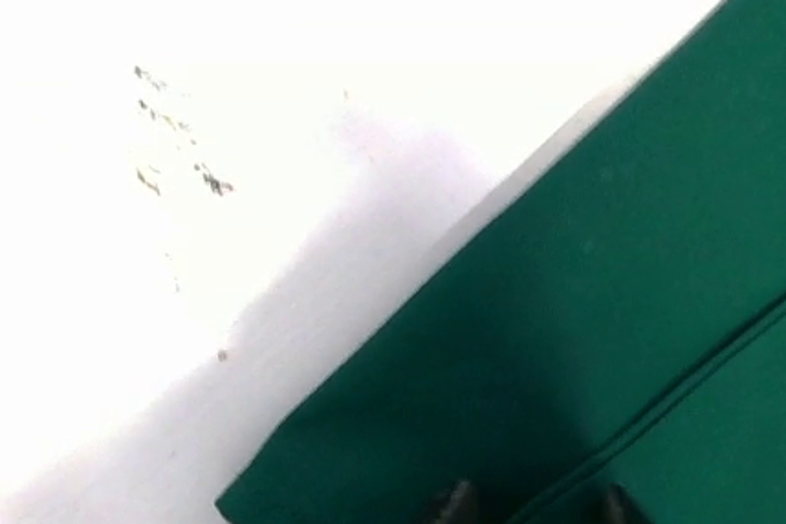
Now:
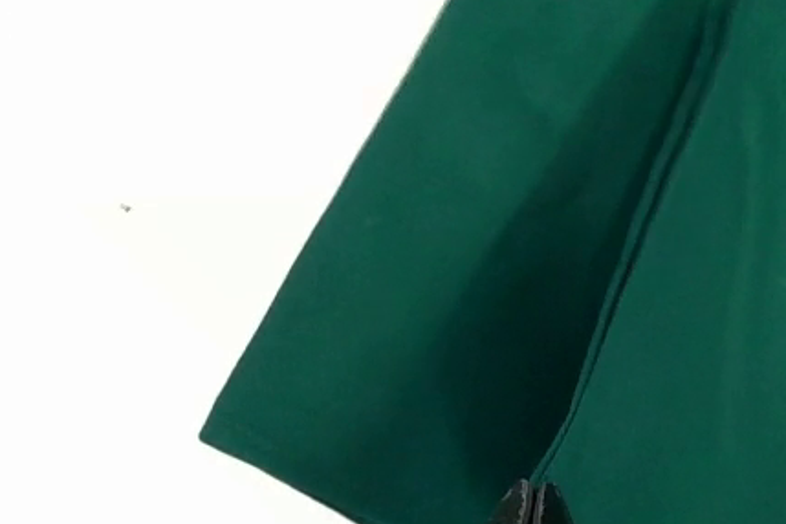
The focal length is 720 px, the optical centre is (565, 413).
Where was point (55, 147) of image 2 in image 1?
[125, 42]
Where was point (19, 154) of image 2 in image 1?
[52, 37]
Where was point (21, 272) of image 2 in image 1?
[12, 243]
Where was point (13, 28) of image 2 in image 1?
out of view
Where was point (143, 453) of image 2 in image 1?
out of view
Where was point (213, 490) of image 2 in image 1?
out of view
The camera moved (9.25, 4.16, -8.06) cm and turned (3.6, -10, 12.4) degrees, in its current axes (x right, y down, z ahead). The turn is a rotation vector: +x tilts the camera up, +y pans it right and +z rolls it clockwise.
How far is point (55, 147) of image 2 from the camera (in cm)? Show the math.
Same point in image 1: (125, 42)
Lens distortion: small
With the camera's turn undone = (125, 42) rotated by (-3.6, 10, -12.4) degrees = (235, 205)
Parallax in x = 235 − 55 = 180 px
Pixels from centre = 235 − 565 = -330 px
Depth = (focal length × move right − pixels from centre × move ahead) ÷ parallax = (720 × 9.25 − (-330) × (-8.06)) ÷ 180 = (6660 − 2659.8) ÷ 180 = 4000.2 ÷ 180 = 22.2 cm
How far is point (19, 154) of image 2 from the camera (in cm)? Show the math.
Same point in image 1: (52, 37)
Lens distortion: too large to triangulate
Estimated depth ≈ 21.7 cm
